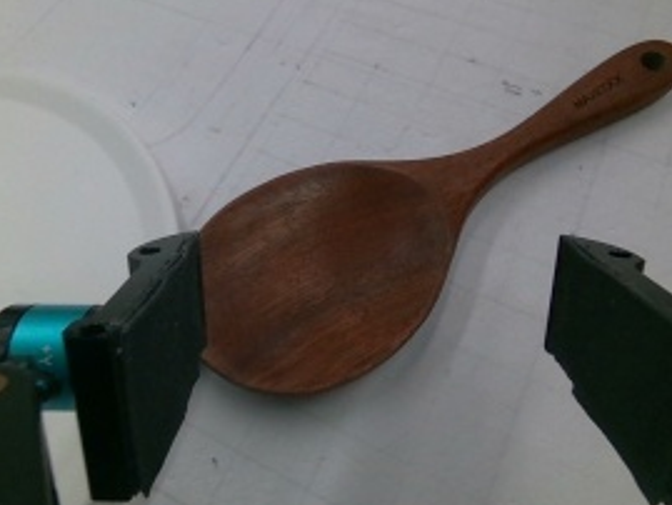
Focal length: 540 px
Find the wooden spoon. Give the pixel, then the depth in inches. Not visible? Then just say 'skip'. 333,273, 7 inches
is the surface at 355,281 closer than 12 inches to the camera
Write 1 for yes and 0 for no. 1
Please report the distance between the lens and the surface at 343,251. Roughly is fine. The depth is 7 inches.
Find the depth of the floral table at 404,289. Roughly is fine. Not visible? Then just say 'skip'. skip
